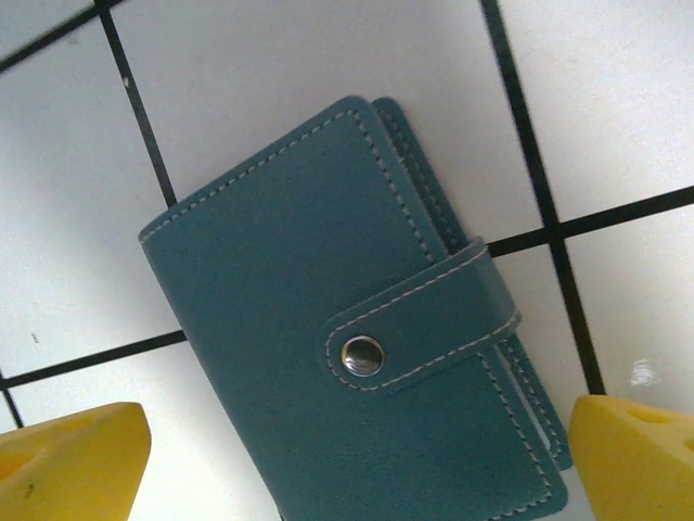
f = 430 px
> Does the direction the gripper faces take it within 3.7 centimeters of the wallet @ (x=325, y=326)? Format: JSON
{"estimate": true}
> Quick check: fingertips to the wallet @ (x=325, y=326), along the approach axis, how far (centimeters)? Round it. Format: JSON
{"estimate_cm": 2}
